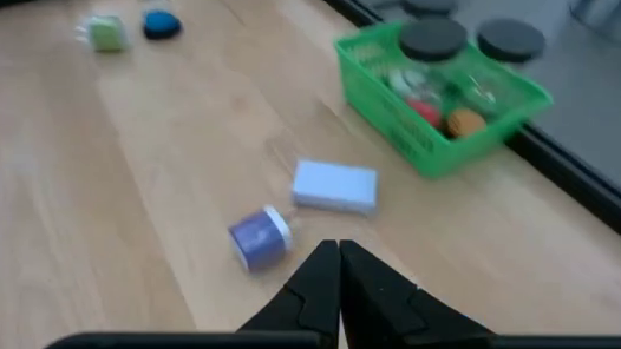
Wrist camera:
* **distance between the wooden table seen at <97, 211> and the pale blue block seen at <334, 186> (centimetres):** 18.2
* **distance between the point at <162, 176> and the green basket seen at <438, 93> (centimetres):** 23.2
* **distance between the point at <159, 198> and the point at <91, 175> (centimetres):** 6.6
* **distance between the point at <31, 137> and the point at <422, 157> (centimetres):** 34.0
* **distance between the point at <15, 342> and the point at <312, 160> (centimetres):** 23.8
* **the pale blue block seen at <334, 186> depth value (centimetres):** 28.9
